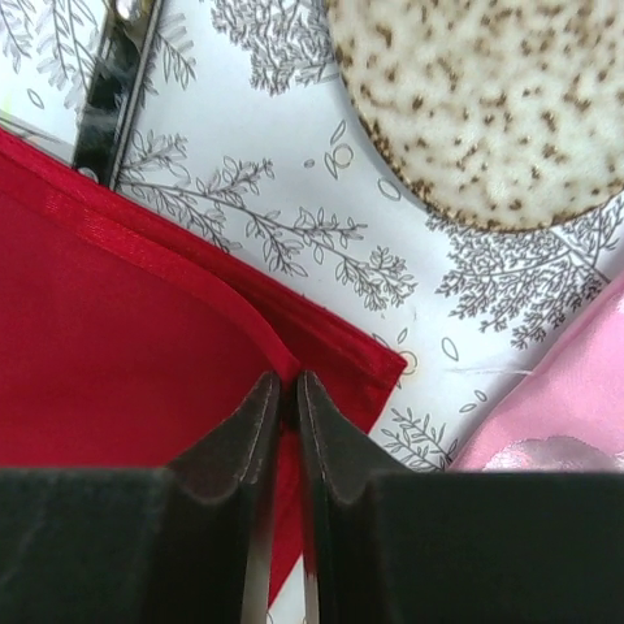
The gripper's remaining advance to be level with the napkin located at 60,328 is 0.016 m.
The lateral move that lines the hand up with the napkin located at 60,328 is 0.070 m to the left.
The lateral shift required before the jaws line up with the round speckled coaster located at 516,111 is 0.062 m to the right.
